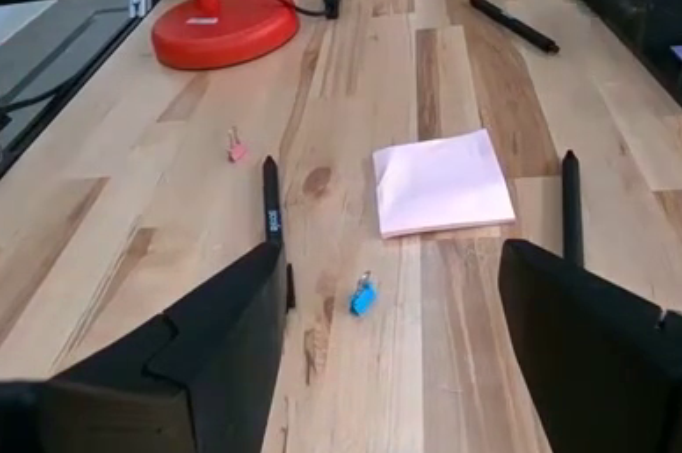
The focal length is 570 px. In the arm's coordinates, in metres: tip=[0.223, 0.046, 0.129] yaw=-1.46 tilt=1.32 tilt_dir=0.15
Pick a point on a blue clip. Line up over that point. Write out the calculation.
Blue clip: pixel (362, 297)
Where the gripper would land: below the picture
Gap right in the picture ~ -0.026 m
Gap up in the picture ~ 0.120 m
Picture right, in the arm's axes = (cos(yaw), sin(yaw)) = (cos(-1.46), sin(-1.46)) = (0.111, -0.994)
Picture up, in the arm's axes = (-sin(yaw), cos(yaw)) = (0.994, 0.111)
Move = gap right * picture right + gap up * picture up = -0.026 * (0.111, -0.994) + 0.120 * (0.994, 0.111) = (0.116, 0.039) m
New position = tip + move = (0.223, 0.046) + (0.116, 0.039) = (0.339, 0.085) m
Length of the move = sqrt(0.116**2 + 0.039**2) = 0.122 m
Lined up before moving (within 0.02 m)? 0.122 >= 0.02, so no
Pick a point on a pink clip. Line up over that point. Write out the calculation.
Pink clip: pixel (238, 150)
Where the gripper would land: below the picture
Gap right in the picture ~ -0.116 m
Gap up in the picture ~ 0.268 m
Picture right, in the arm's axes = (cos(yaw), sin(yaw)) = (cos(-1.46), sin(-1.46)) = (0.111, -0.994)
Picture up, in the arm's axes = (-sin(yaw), cos(yaw)) = (0.994, 0.111)
Move = gap right * picture right + gap up * picture up = -0.116 * (0.111, -0.994) + 0.268 * (0.994, 0.111) = (0.254, 0.145) m
New position = tip + move = (0.223, 0.046) + (0.254, 0.145) = (0.477, 0.191) m
Length of the move = sqrt(0.254**2 + 0.145**2) = 0.292 m
Lined up before moving (within 0.02 m)? 0.292 >= 0.02, so no
